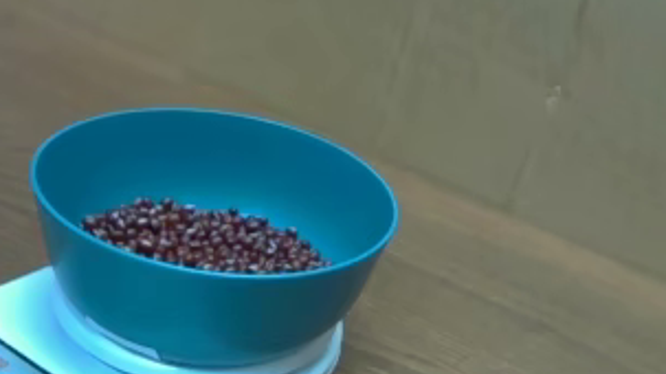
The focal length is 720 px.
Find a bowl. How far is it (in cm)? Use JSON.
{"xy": [205, 157], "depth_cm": 41.0}
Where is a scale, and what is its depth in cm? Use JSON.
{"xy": [5, 355], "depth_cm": 31.4}
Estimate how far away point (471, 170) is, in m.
0.672
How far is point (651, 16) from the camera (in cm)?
57.5
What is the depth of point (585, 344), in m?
0.496
